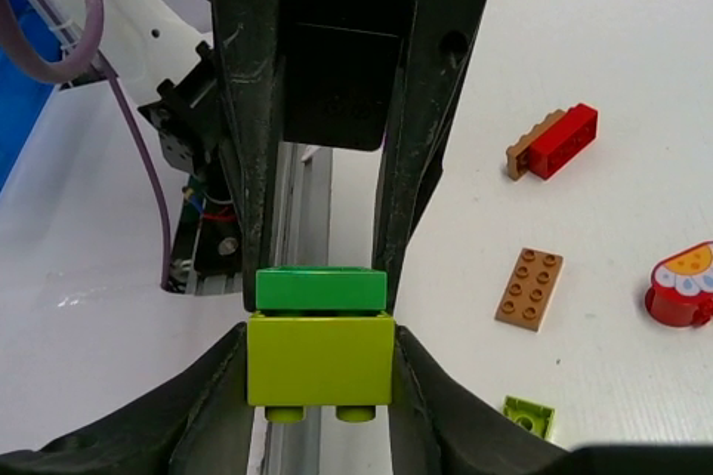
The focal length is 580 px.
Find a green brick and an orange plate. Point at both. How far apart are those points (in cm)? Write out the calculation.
Green brick: pixel (321, 289), depth ~ 13.8 cm
Orange plate: pixel (530, 289), depth ~ 43.6 cm
Offset in the image plane ~ 14.3 cm
Depth offset = 43.6 - 13.8 = 29.8 cm
Distance = sqrt(offset in the image plane**2 + depth offset**2) = sqrt(14.3**2 + 29.8**2) = 33.1 cm
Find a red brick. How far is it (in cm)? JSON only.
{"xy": [564, 136], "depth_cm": 47.8}
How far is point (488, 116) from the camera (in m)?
0.558
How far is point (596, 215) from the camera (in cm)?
46.5
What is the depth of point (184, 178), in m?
0.631
